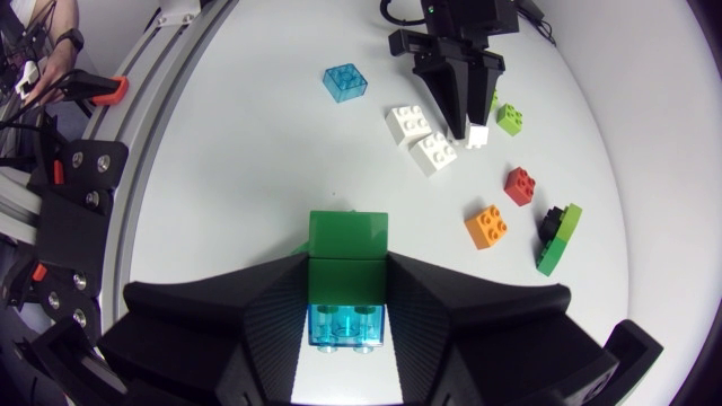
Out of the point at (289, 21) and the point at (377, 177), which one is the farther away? the point at (289, 21)
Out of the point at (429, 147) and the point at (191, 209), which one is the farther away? the point at (429, 147)
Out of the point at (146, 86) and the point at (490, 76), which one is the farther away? the point at (490, 76)
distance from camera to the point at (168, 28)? 18.5 cm
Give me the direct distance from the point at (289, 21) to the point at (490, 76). 25.0 cm
